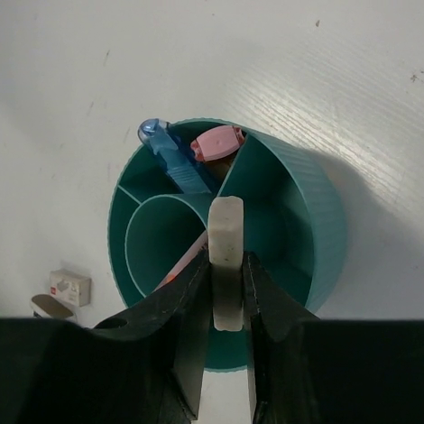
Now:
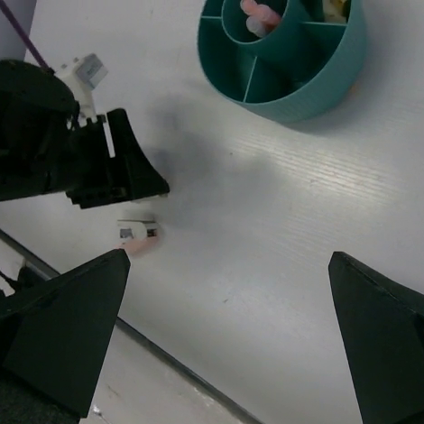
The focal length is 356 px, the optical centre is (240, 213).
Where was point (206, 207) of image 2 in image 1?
hidden
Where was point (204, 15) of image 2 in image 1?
[121, 180]
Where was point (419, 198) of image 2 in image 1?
out of view
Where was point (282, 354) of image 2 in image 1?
out of view
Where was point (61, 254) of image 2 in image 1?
out of view
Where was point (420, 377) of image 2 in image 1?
on the gripper
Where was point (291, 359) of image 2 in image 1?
out of view
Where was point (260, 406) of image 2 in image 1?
out of view
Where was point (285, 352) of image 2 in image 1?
out of view
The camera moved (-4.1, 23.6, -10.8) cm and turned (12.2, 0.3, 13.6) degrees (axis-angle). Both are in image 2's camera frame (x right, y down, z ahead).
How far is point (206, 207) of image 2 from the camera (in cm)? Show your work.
In image 1: hidden, so can't triangulate
Estimated depth ≈ 44.7 cm
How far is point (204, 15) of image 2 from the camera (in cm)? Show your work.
In image 1: (121, 180)
Lens distortion: small
Without the rotation = (121, 180) rotated by (-12.2, -0.3, -13.6) degrees = (122, 285)
Parallax in y = 285 − 15 = 270 px
Pixels from centre = 285 − 213 = 72 px
Depth = (focal length × move down − pixels from centre × move ahead) / parallax = (356 × 23.6 − 72 × (-10.8)) / 270 = (8401.6 − (-777.6)) / 270 = 9179.2 / 270 = 34.0 cm
